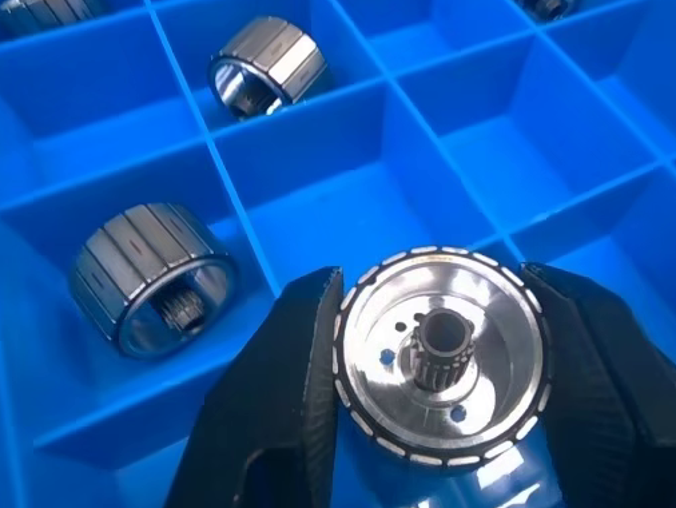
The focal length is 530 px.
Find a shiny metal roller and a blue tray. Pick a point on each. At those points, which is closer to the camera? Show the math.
Shiny metal roller: pixel (154, 274), depth ≈ 11.6 cm
Blue tray: pixel (613, 143), depth ≈ 14.5 cm
Depths: 11.6 < 14.5
Closer: shiny metal roller
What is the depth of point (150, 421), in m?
0.108
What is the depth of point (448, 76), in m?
0.157
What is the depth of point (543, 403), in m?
0.087
